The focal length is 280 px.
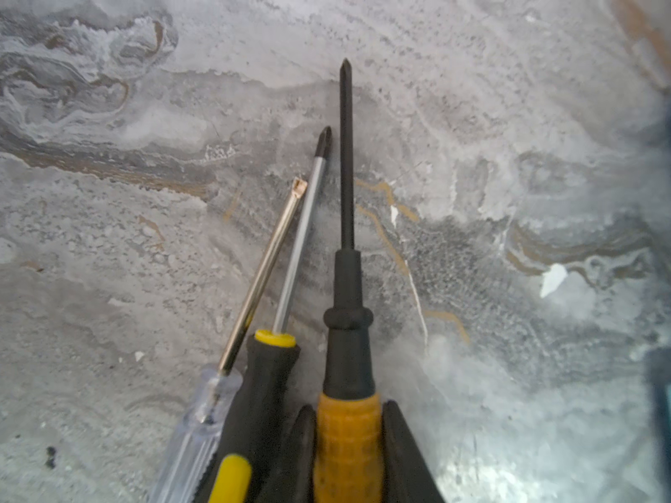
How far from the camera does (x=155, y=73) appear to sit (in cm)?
12.1

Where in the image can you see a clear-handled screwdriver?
[206, 418]

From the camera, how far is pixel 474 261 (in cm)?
10.3

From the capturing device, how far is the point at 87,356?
0.376 feet

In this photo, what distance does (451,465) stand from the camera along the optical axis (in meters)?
0.099

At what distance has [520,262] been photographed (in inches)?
4.00

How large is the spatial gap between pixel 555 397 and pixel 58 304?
0.194 m

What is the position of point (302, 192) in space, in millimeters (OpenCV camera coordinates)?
(-12, -21, 109)

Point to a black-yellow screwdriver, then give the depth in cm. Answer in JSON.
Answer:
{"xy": [273, 392], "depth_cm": 9.1}

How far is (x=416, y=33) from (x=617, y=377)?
142 mm

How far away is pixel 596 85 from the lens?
104mm

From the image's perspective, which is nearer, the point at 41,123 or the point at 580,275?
the point at 580,275

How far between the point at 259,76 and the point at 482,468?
0.164m

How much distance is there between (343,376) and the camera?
8.4cm

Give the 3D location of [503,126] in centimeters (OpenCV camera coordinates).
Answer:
(6.4, -4.4, 10.6)

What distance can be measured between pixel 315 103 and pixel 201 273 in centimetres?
7.7

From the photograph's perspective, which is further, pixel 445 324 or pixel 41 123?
pixel 41 123

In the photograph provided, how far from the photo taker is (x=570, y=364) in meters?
0.097

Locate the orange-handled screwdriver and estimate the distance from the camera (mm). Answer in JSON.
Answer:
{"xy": [347, 174], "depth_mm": 105}
